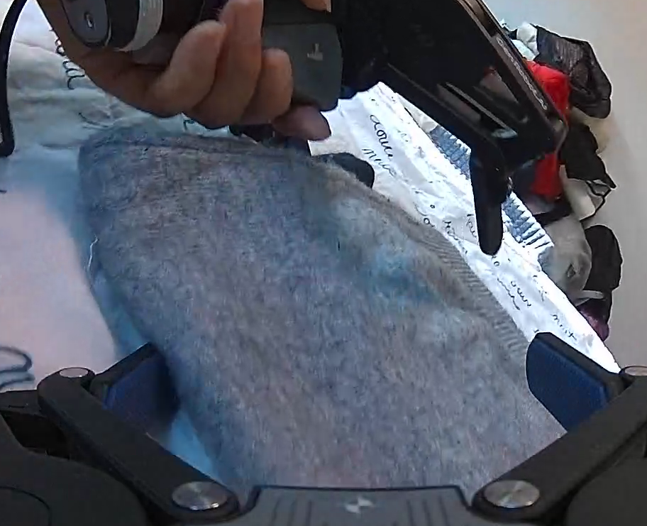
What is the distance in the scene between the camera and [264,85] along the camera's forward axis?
0.175m

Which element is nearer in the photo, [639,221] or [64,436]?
[64,436]

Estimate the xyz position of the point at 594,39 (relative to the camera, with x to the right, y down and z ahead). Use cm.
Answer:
(128.9, -104.8, 213.5)

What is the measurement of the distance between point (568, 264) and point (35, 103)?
2004 mm

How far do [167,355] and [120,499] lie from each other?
0.077 meters

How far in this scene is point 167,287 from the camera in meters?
0.141

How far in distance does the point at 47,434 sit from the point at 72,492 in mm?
28

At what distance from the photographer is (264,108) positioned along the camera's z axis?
18.4cm

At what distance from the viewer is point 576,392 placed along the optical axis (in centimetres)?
10.1

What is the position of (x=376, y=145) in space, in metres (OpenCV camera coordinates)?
(0.045, -0.101, 0.449)

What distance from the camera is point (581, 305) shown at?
202.6cm

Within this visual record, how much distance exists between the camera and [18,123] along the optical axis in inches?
5.92

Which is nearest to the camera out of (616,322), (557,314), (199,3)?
(199,3)

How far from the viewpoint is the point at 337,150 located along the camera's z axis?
356 millimetres

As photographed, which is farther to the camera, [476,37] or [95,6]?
[476,37]

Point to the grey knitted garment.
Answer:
[307,294]

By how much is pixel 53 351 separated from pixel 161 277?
3.8cm

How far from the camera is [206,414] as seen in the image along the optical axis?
0.412 feet
